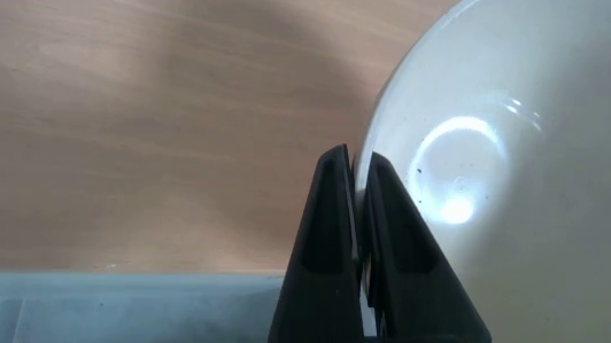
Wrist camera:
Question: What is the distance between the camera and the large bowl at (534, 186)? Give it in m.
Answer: I'd estimate 0.164m.

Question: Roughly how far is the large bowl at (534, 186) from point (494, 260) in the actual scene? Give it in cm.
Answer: Just about 3.9cm.

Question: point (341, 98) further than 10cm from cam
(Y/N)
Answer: Y.

